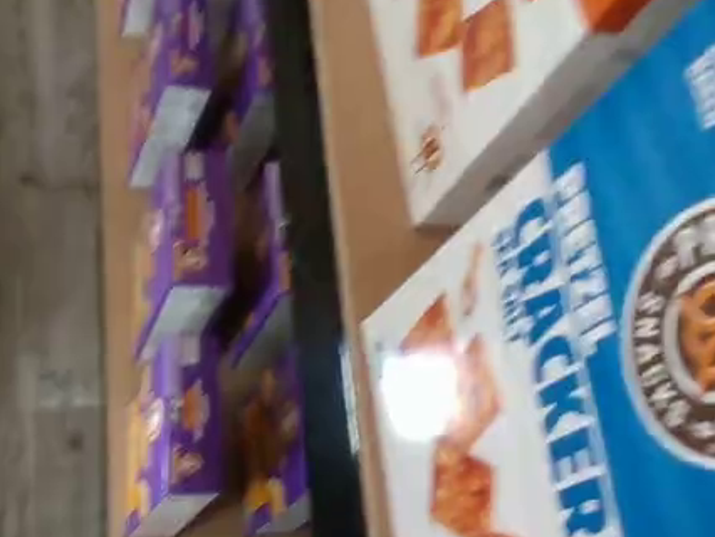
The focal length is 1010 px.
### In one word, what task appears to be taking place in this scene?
Stocking

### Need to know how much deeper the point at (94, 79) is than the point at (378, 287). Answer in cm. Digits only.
85.4

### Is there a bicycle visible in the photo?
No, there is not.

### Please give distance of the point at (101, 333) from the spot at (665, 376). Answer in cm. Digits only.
94.7

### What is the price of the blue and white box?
The photo cannot tell.

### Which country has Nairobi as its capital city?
Kenya.

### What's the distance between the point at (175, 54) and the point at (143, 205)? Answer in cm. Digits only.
21.0

